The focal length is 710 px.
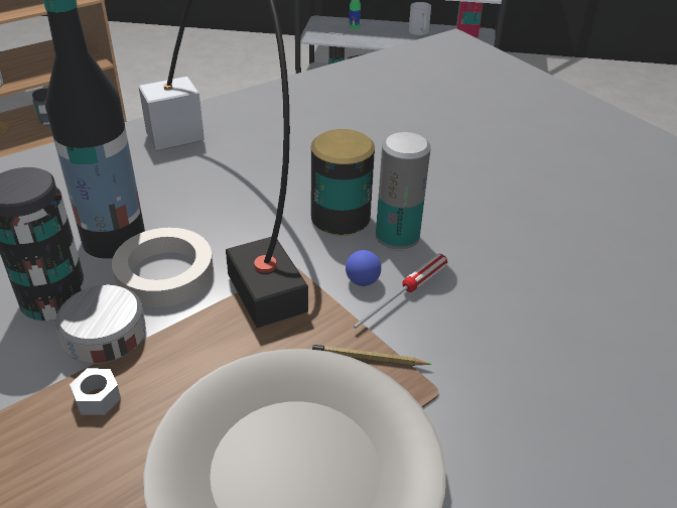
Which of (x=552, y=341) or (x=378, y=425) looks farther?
(x=552, y=341)

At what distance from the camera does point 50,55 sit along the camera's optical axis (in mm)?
2042

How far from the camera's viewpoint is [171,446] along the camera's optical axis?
0.606 m

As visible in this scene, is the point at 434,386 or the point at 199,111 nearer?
the point at 434,386

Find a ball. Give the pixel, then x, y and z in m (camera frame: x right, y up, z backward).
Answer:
(363,268), at (0.026, -0.016, -0.769)

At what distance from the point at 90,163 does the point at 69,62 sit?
10.6 centimetres

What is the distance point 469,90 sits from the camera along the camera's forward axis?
1170 mm

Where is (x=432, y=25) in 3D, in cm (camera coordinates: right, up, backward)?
(35.7, 86.9, -271.9)

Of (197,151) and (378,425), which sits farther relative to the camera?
(197,151)

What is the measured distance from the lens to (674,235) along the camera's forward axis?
2.890 ft

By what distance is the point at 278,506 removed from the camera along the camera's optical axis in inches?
22.71

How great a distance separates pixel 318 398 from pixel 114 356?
207mm

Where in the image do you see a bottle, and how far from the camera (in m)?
[90,138], 0.722 m

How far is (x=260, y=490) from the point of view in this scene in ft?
1.927

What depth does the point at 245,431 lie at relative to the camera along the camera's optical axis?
632 millimetres

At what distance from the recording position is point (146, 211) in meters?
0.895

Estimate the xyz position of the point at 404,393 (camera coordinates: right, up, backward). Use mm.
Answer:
(60, -128, -653)

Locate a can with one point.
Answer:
(402,189)

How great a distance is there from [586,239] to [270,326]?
0.404 meters

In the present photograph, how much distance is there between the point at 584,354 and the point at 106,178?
532 millimetres
